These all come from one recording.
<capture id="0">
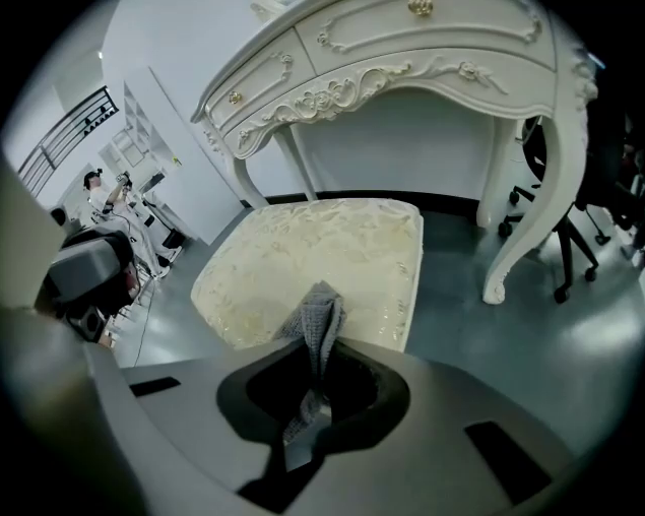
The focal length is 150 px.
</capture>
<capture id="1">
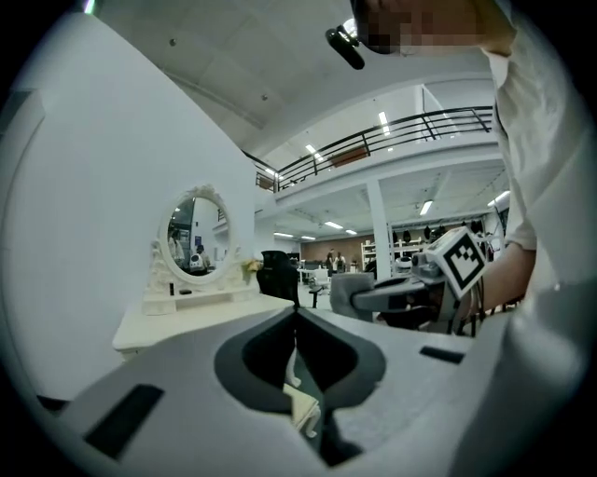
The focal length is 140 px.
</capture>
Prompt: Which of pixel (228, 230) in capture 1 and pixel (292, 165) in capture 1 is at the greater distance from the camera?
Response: Pixel (292, 165) in capture 1.

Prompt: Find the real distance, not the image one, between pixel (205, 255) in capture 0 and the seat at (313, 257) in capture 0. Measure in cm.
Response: They're about 159.9 centimetres apart.

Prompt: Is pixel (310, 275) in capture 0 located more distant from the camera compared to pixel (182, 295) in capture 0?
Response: No.

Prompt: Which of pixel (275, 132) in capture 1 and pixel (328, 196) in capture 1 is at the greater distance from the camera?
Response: That's pixel (275, 132) in capture 1.

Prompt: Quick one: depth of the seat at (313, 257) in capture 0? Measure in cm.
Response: The seat at (313, 257) in capture 0 sits about 16.2 centimetres away.

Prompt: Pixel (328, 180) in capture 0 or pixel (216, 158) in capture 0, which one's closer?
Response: Pretty sure it's pixel (328, 180) in capture 0.

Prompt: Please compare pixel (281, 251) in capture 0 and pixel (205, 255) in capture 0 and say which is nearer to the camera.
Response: Should be pixel (281, 251) in capture 0.

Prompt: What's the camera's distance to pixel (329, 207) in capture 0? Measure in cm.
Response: Maybe 20.8 centimetres.

